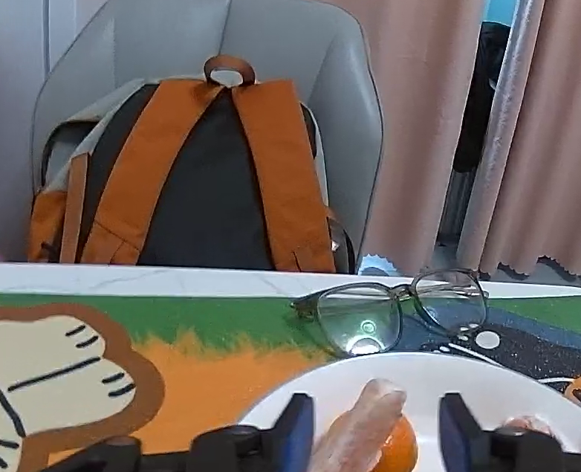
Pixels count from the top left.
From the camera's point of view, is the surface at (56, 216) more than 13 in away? Yes
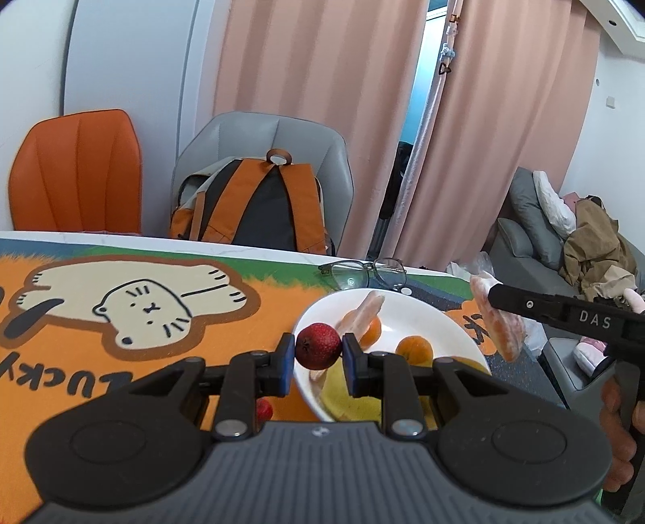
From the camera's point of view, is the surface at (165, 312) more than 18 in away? No
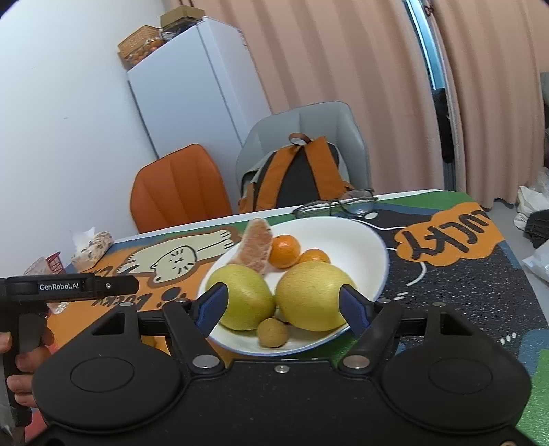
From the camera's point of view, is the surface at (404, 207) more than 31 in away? No
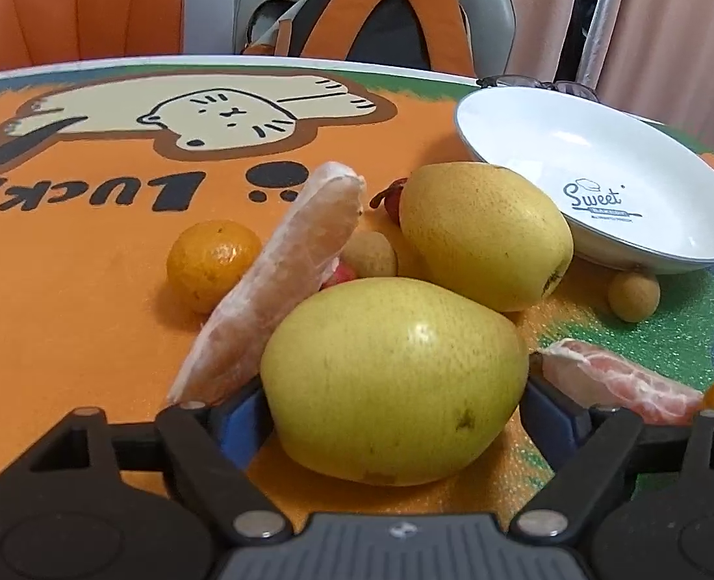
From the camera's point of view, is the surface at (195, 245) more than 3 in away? Yes
